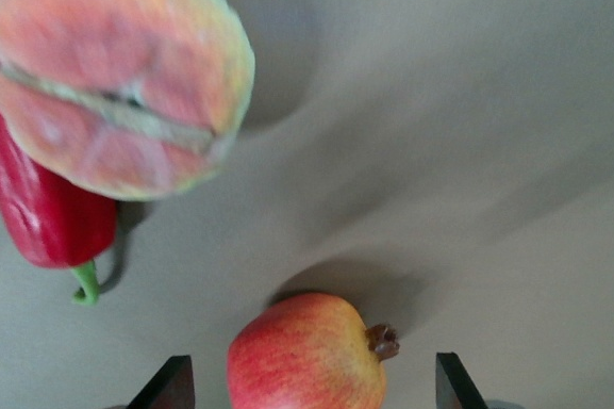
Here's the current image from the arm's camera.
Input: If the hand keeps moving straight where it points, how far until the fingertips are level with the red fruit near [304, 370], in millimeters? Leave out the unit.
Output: 8
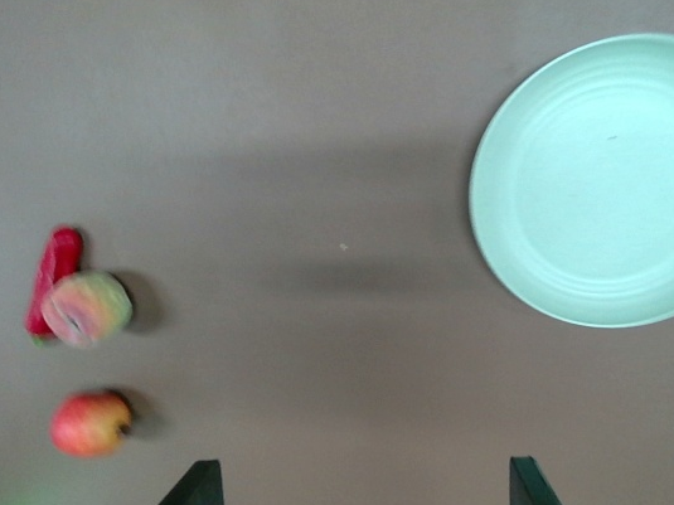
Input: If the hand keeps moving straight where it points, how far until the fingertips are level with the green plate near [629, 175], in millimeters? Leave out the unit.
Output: 237
